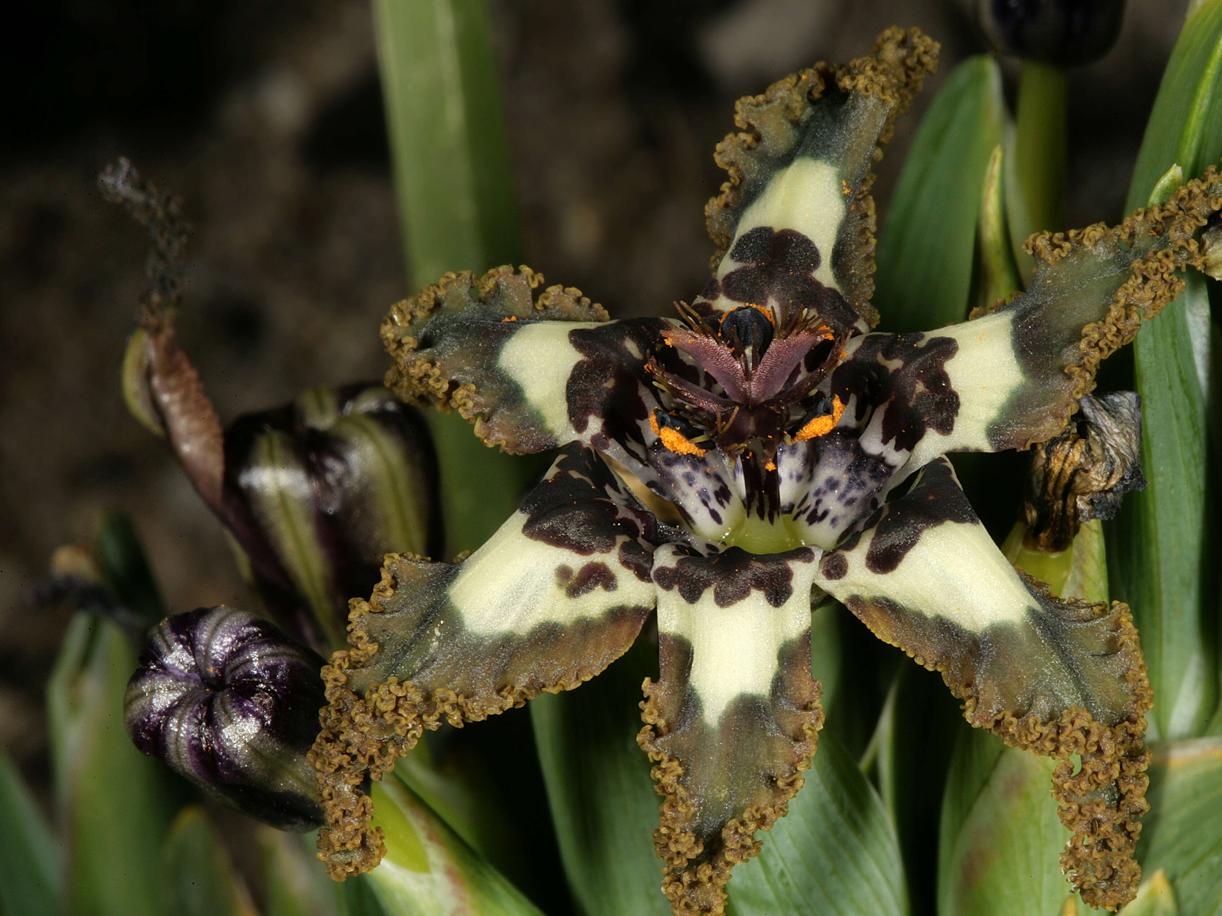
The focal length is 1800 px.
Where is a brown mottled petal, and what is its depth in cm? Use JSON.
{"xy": [1012, 663], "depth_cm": 7.9}
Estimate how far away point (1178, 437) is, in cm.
8.8
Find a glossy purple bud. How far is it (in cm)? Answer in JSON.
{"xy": [330, 502], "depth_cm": 9.7}
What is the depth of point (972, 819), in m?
0.089
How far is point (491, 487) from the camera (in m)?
0.124
